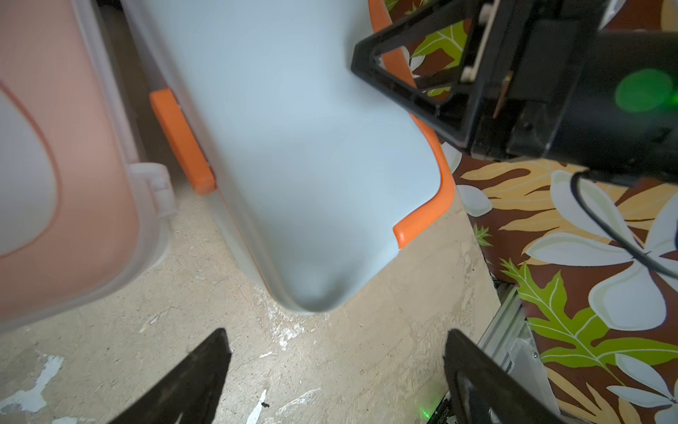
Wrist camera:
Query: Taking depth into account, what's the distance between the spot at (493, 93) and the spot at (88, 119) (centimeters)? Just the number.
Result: 15.0
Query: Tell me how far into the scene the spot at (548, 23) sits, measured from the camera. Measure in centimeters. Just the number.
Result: 8.8
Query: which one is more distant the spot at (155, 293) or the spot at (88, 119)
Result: spot at (155, 293)
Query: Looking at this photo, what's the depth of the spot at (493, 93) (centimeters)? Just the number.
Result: 9.3
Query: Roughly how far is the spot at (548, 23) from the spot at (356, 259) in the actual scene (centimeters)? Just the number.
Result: 12.0
